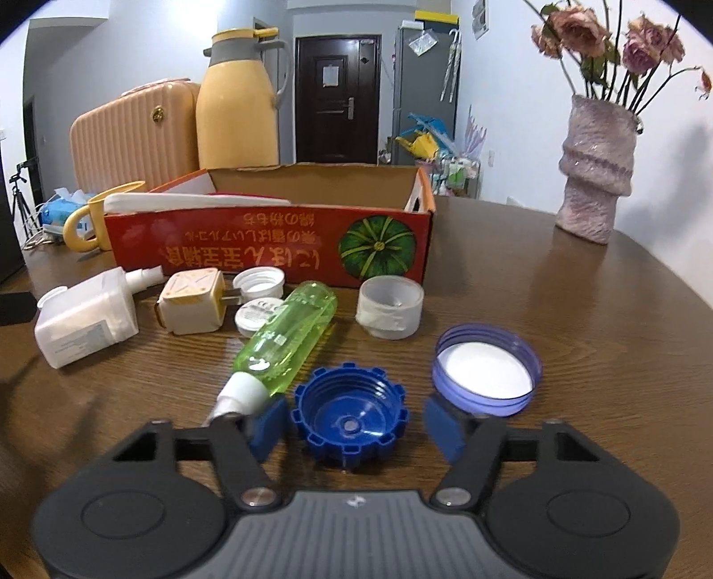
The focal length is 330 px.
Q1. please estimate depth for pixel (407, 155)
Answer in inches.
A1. 105.7

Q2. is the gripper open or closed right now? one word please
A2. open

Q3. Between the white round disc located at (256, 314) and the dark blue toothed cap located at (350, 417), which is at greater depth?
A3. white round disc

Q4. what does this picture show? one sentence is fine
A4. it shows a gripper over a wooden table with assorted small containers and caps, with a red box and a flower vase behind them.

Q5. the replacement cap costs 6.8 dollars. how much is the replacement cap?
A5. 6.8 dollars

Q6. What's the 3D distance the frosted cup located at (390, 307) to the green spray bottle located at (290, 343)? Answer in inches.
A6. 2.7

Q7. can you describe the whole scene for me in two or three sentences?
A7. a gripper reaches over a brown wooden table scattered with small things like bottles, round caps and a cream plug. behind them are a red cardboard box, a mug, a large yellow jug and a vase of pinkish flowers. further back there's a white-walled room with a dark door.

